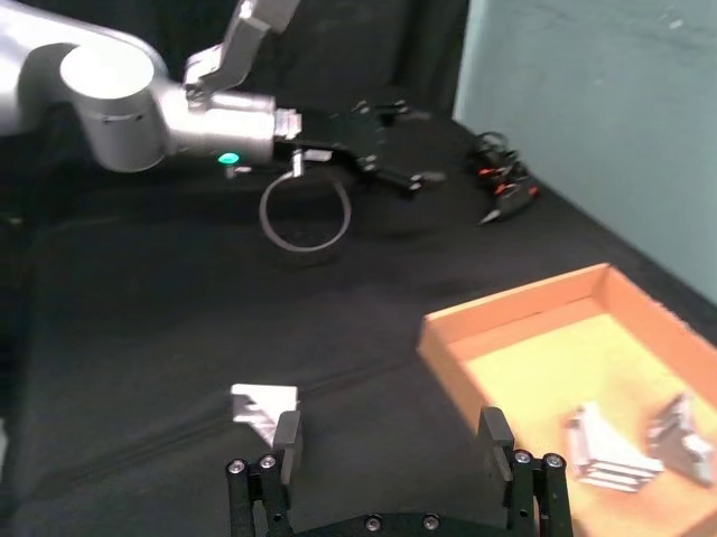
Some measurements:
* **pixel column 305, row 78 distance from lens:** 0.840 m
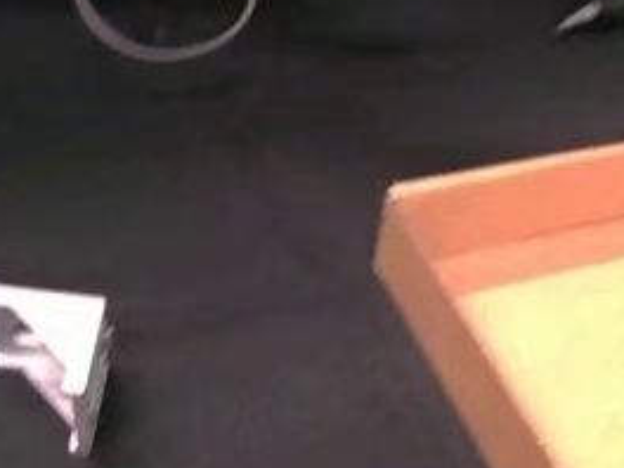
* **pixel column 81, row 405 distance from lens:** 0.279 m
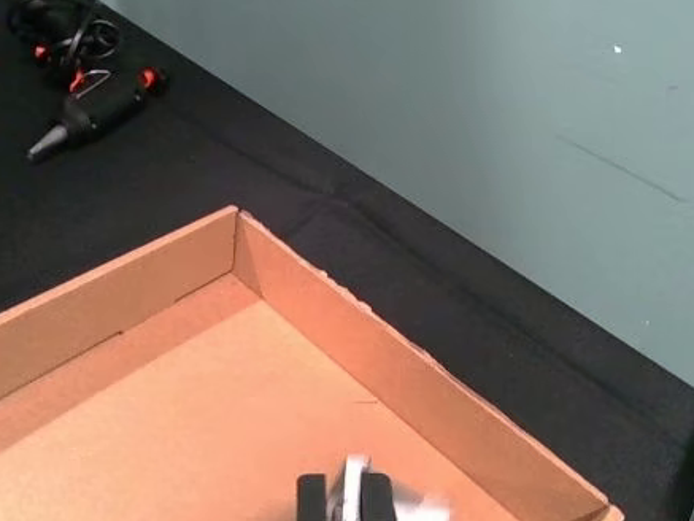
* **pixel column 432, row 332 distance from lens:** 0.315 m
